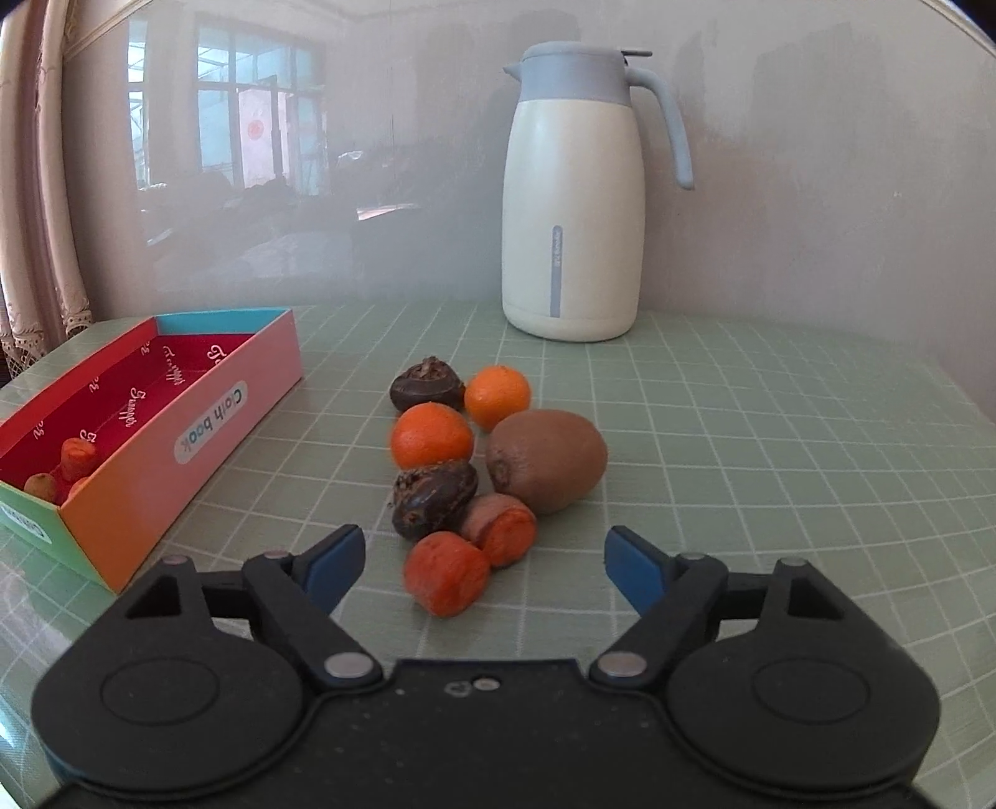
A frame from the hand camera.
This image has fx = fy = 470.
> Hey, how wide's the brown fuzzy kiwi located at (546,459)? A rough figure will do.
About 5 cm, judging by the image.
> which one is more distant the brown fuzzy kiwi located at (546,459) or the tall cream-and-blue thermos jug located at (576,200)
My answer is the tall cream-and-blue thermos jug.
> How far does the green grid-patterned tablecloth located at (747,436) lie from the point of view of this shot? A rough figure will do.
Approximately 27 cm.
